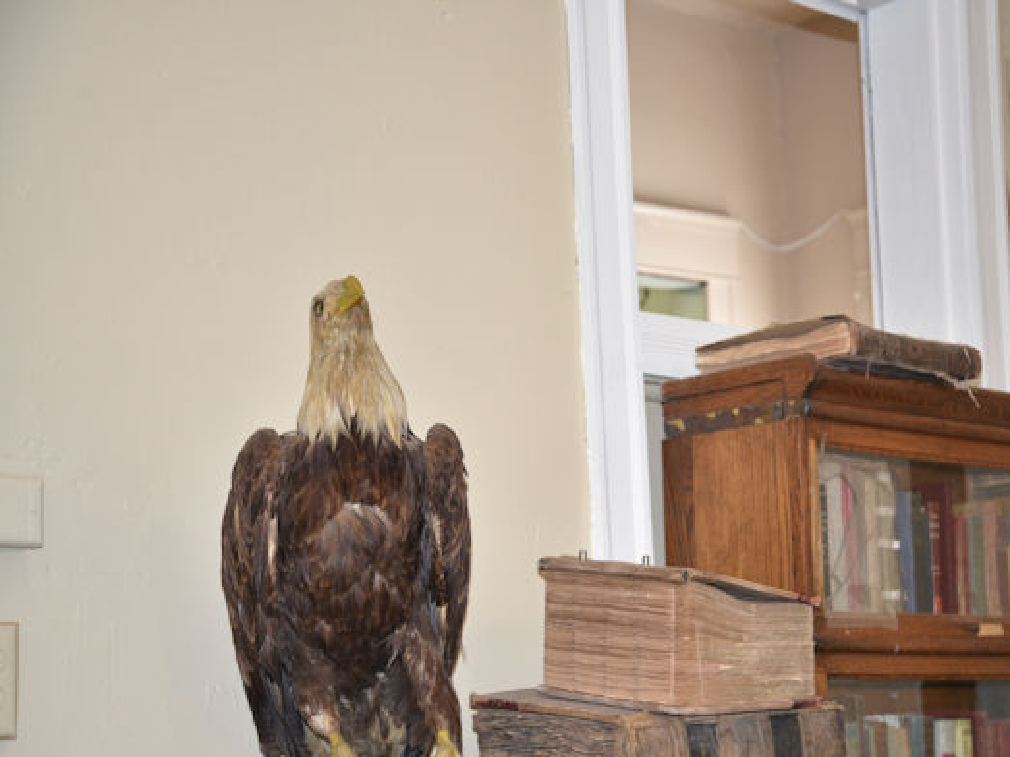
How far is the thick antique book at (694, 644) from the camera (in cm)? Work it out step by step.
Edge pixels: (543, 625), (814, 655)
True size ≈ 34.9 cm
Apparent size = sqrt((814 - 543)^2 + (655 - 625)^2) = 273 px
Focal length ≈ 1460 px
Depth = focal length * true size / apparent size = 1460 * 34.9 / 273 = 186.6 cm
